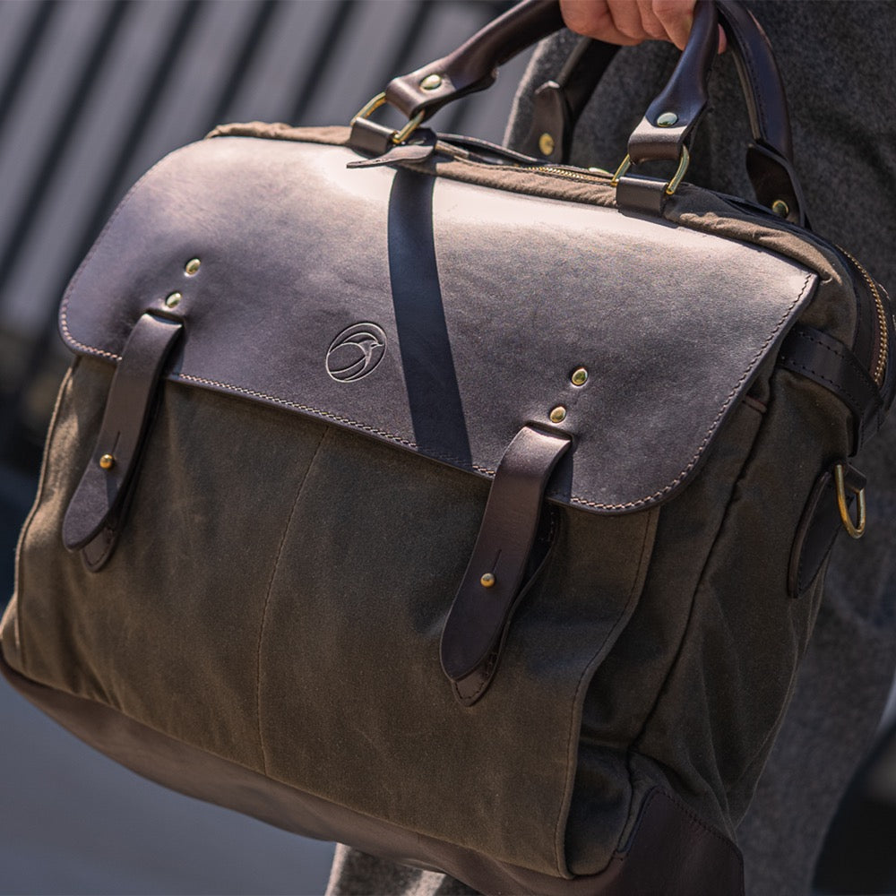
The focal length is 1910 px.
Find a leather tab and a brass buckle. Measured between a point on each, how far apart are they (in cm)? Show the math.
Leather tab: at (500, 555), depth ≈ 94.6 cm
Brass buckle: at (670, 184), depth ≈ 99.7 cm
Difference across the image ≈ 21.1 cm
Depth difference = 99.7 - 94.6 = 5.1 cm
Straight-line distance = sqrt(difference across the image^2 + depth difference^2) = sqrt(21.1^2 + 5.1^2) = 21.7 cm
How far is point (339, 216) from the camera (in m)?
1.066
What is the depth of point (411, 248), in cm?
103.1
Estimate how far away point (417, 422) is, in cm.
98.3
